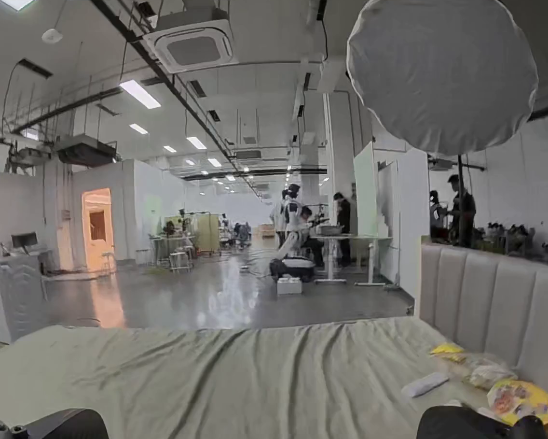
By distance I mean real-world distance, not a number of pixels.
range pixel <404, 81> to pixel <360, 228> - 3.7 m
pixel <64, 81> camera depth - 5.1 m
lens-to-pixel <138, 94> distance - 4.2 m
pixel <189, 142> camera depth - 7.8 m
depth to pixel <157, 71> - 4.0 m
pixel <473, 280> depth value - 0.7 m
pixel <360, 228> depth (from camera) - 4.5 m
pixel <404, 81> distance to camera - 1.0 m
